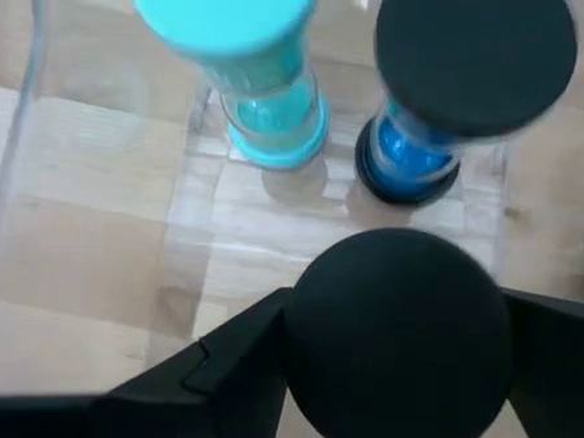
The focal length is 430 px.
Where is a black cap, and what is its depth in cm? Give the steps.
Pixel: (477, 57)
Edge pixels: (379, 68), (572, 68)
Apparent span = 572 - 379 = 193 px
Actual span ≈ 4.2 cm
Distance = focal length * actual span / apparent span = 430 * 4.2 / 193 = 9.4 cm
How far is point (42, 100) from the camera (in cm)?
19.4
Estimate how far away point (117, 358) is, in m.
0.183
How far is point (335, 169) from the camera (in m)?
0.196
